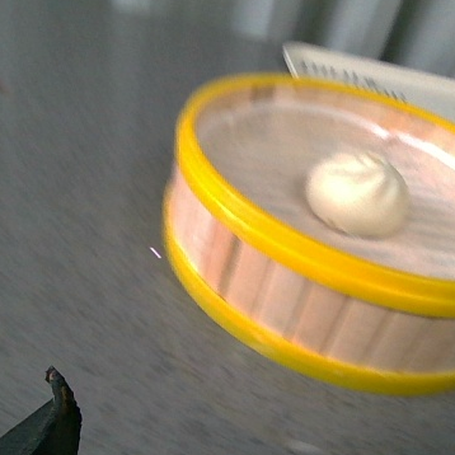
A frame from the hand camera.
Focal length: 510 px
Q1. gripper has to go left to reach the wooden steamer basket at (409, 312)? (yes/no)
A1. no

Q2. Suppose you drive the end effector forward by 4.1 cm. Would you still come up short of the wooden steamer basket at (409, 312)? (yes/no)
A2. yes

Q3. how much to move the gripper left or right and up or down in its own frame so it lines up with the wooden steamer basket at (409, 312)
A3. right 5.8 cm and down 3.4 cm

